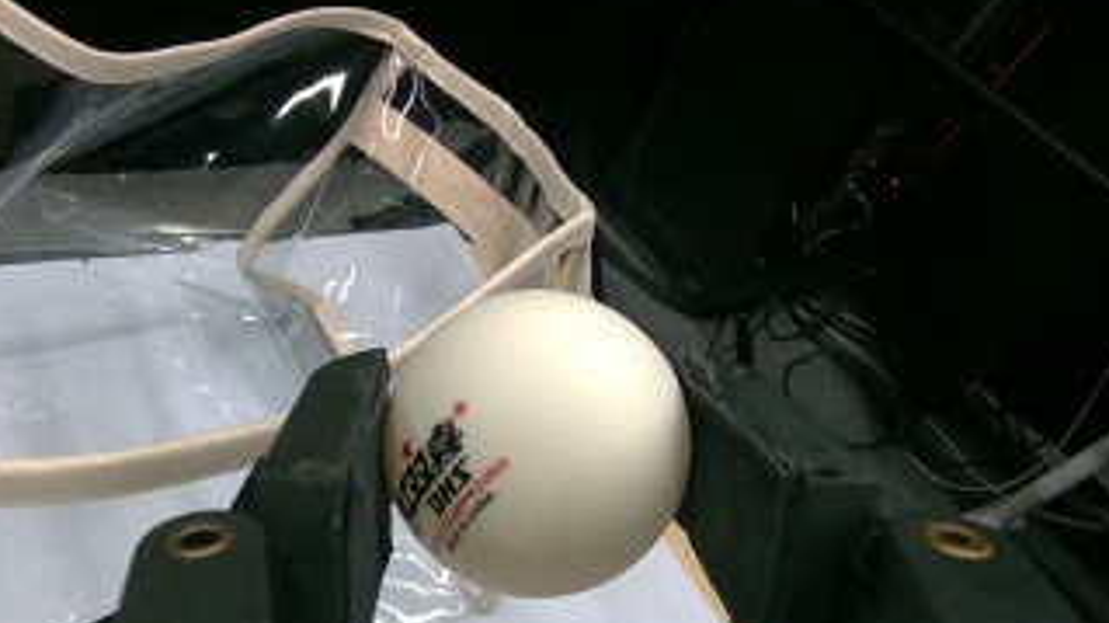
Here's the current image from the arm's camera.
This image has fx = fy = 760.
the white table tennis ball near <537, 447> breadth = 3.7 cm
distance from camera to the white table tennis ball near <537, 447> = 8.4 cm
